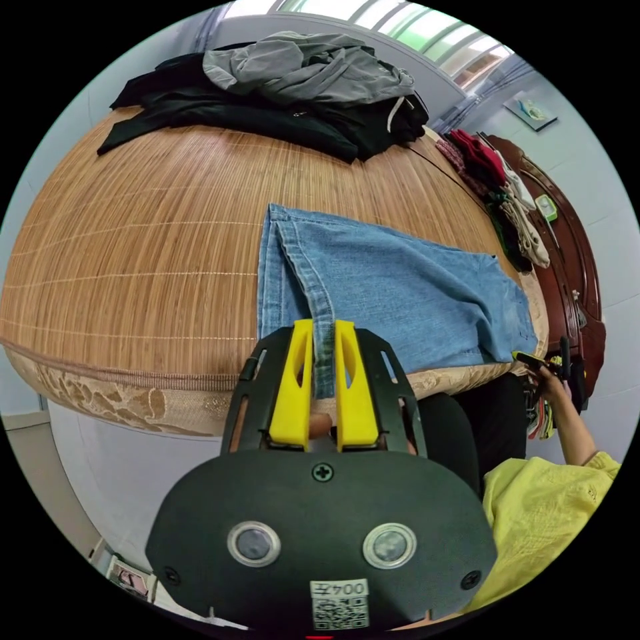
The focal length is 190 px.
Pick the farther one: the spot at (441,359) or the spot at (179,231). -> the spot at (441,359)
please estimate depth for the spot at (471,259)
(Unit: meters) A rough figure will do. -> about 0.57 m
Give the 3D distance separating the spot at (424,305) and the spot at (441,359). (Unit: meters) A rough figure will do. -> about 0.14 m
